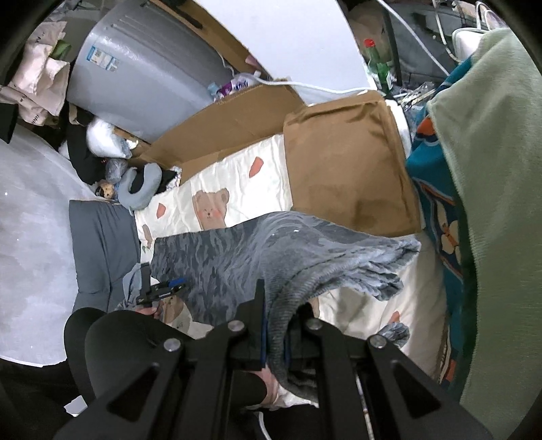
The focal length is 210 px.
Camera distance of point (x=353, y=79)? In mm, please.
399mm from the camera.
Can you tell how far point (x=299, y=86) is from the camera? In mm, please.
I'd say 454mm.
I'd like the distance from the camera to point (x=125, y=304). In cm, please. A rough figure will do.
About 82cm from the camera.
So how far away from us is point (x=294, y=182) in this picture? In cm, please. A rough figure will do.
Point (x=294, y=182) sits about 47cm away.
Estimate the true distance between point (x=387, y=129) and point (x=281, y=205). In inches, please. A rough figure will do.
Just about 14in.
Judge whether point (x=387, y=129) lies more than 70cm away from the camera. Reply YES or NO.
NO.
